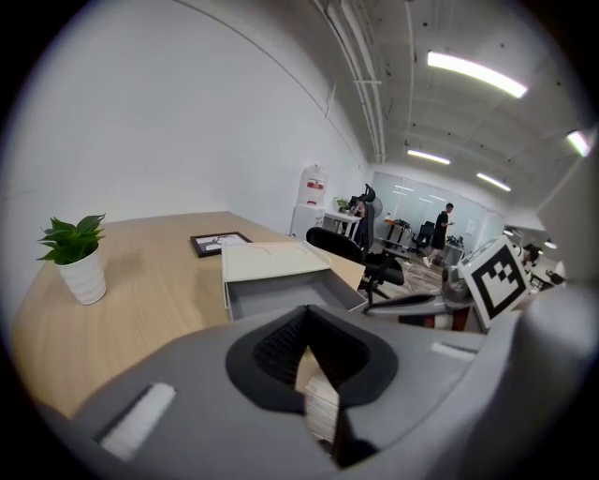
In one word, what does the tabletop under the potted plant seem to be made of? Wood
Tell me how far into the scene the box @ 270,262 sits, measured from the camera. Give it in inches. About 11.7 inches from the camera.
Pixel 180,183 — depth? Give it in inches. 25.0 inches, roughly.
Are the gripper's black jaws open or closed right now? The jaws look open, with a gap between them.
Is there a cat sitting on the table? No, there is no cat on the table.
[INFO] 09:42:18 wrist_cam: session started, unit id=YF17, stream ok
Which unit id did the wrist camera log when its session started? Unit id YF17
